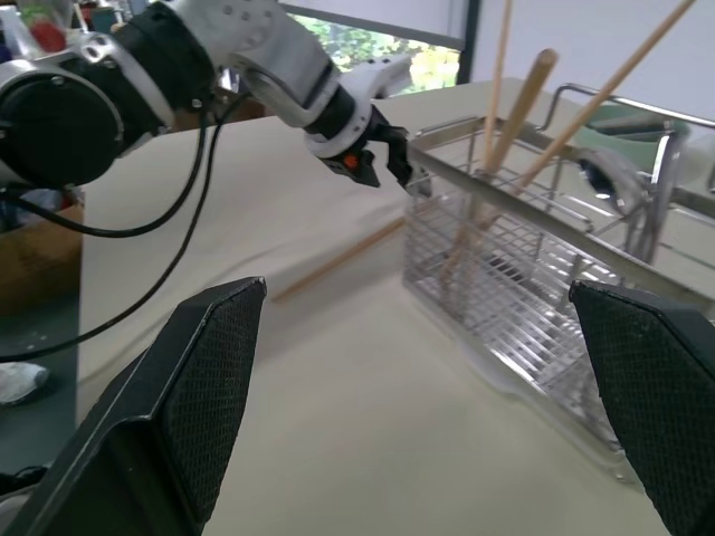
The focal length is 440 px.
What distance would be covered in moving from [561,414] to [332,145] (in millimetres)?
263

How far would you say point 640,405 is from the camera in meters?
0.076

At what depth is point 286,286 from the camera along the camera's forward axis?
387 millimetres

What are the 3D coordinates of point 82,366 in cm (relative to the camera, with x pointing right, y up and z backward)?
(-19.8, -7.3, -32.2)

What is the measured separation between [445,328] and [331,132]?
184 millimetres

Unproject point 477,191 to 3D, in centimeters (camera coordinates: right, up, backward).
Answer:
(7.2, 4.3, -25.1)

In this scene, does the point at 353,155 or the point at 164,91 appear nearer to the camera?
the point at 164,91

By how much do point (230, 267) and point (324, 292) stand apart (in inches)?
3.70

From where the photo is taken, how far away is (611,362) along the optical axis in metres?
0.085

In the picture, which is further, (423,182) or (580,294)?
(423,182)

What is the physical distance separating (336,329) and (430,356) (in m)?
0.075

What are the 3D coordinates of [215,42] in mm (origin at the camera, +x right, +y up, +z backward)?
(-87, 143, -279)

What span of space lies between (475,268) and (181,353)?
251 millimetres

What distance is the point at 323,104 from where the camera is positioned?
0.339 meters

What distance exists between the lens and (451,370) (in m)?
0.313

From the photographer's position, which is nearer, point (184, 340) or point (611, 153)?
point (184, 340)

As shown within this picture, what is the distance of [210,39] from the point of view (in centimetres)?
27.7

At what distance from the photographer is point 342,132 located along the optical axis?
36.5 cm

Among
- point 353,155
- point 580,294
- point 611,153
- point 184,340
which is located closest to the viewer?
point 184,340

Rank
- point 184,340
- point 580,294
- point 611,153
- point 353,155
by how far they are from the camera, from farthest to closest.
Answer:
point 353,155
point 611,153
point 580,294
point 184,340

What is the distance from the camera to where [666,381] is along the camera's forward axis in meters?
0.069

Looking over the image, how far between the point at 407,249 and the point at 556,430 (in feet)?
0.532

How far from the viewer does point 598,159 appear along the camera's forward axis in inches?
9.25
